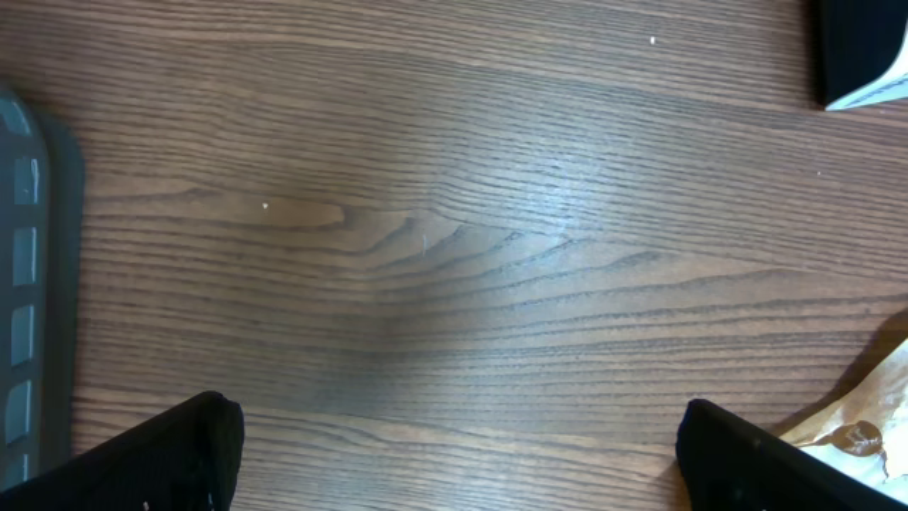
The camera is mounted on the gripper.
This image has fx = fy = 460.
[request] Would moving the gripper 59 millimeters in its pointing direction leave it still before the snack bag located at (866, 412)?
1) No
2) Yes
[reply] 2
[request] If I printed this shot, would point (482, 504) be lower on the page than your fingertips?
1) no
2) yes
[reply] 2
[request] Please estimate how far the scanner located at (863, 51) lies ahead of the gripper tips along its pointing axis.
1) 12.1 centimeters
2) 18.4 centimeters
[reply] 2
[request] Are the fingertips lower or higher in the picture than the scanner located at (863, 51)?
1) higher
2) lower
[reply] 2
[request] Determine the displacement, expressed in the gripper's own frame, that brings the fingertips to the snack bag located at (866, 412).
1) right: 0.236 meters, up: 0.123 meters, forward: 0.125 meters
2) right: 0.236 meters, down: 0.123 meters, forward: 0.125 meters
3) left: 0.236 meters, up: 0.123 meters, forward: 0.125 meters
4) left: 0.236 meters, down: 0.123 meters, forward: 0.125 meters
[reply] 2
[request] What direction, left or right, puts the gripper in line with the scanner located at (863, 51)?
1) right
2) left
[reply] 1
